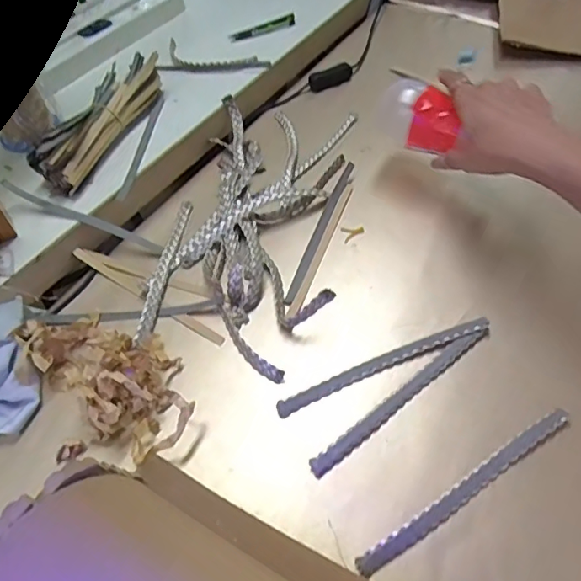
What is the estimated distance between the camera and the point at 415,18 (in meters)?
0.787

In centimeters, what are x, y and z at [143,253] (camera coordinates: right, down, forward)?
(-14.9, -3.8, 51.5)

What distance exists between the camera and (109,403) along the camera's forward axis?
38.0cm

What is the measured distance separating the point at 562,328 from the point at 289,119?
0.393m

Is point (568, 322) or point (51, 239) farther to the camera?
point (51, 239)

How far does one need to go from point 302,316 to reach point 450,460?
160mm

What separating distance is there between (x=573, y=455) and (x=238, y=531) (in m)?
0.243

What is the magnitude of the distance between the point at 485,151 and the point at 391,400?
219 mm

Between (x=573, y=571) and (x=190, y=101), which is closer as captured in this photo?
(x=573, y=571)

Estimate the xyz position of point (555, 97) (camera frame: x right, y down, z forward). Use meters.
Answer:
(0.351, -0.256, 0.674)

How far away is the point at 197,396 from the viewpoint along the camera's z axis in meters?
0.421

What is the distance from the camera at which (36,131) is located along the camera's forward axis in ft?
1.859

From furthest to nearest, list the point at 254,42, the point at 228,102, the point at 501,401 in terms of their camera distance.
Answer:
the point at 254,42, the point at 228,102, the point at 501,401

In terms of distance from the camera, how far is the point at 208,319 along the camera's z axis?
46.3cm

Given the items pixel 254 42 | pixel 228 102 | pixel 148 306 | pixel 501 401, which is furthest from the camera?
pixel 254 42

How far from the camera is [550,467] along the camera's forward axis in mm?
363

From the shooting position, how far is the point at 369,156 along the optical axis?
0.586 metres

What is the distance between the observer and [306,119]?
639 mm

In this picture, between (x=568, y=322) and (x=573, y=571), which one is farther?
(x=568, y=322)

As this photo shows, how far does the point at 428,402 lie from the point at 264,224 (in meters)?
0.241

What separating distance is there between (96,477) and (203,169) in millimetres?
386

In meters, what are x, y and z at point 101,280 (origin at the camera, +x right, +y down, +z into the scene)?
(-0.184, -0.009, 0.495)

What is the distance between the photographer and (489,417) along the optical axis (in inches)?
15.41
